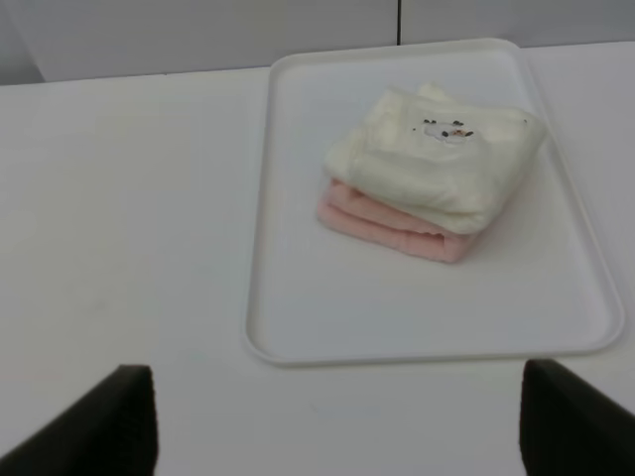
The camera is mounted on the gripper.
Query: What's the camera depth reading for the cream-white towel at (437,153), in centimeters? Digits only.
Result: 44.5
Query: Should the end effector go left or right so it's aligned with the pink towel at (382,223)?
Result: right
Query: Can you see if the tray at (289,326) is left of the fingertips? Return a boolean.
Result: true
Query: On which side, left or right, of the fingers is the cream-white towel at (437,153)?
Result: right
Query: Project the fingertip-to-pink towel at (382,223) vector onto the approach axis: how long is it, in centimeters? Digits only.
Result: 32.5
